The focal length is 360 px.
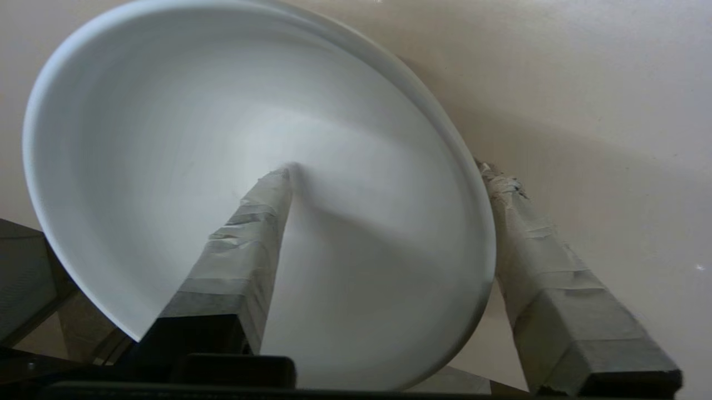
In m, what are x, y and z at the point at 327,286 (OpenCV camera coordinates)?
(-0.013, 0.038, 0.158)

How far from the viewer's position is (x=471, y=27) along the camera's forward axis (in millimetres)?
144

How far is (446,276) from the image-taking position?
0.130m

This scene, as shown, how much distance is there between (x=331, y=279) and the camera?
157 mm

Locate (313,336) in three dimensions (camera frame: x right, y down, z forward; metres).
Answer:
(-0.020, 0.060, 0.157)

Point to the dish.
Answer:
(167,138)

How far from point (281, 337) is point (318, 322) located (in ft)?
0.062

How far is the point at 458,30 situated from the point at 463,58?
0.011 meters

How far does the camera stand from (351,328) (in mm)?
153

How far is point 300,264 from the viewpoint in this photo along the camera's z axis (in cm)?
16.2

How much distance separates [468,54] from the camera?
0.483 feet

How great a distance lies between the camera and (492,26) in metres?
0.142

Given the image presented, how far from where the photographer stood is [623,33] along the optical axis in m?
0.124
